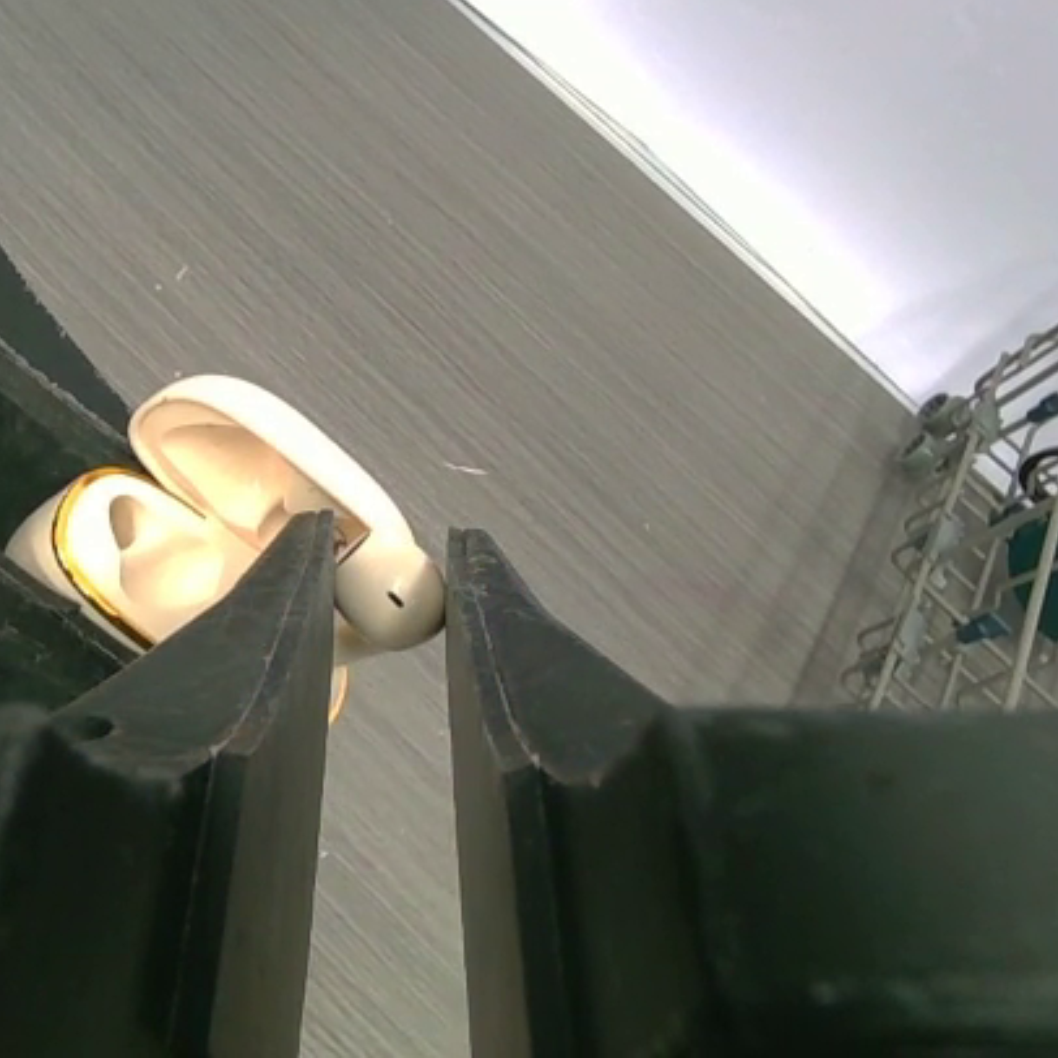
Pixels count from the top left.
What width must the gripper clear to close on the earbud at x=386, y=590, in centimetres? Tell me briefly.
Looks like 1.6 cm.
How far into the scene is the earbud at x=386, y=590, counting from the camera, in centimetres? Answer in a sentence.
I'd say 14.5 cm.
